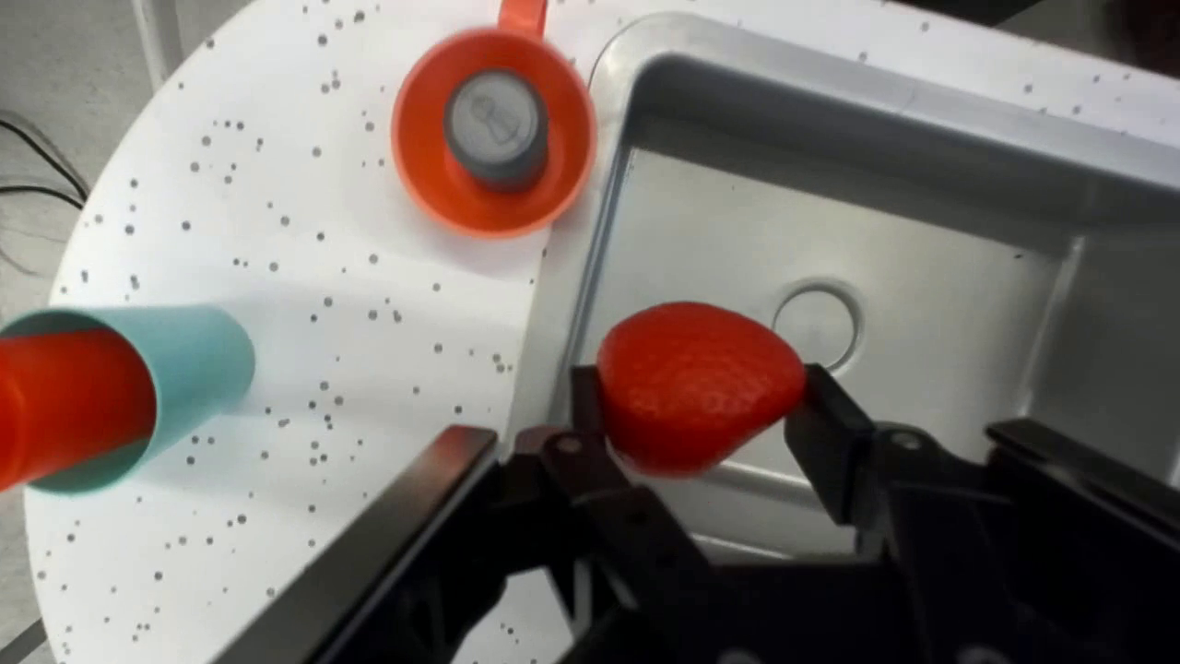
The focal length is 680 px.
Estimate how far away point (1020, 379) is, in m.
0.299
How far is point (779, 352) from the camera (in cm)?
15.1
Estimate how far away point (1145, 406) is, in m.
0.250
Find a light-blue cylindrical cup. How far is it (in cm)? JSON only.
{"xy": [190, 342], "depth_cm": 20.9}
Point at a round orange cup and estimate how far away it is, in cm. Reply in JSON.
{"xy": [477, 210], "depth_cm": 21.0}
